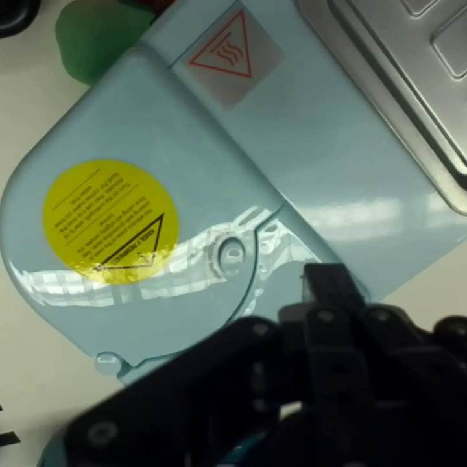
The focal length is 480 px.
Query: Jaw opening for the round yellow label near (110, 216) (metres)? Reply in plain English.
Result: It's about 0.064 metres across.
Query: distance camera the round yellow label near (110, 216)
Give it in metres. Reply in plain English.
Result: Depth: 0.226 metres.
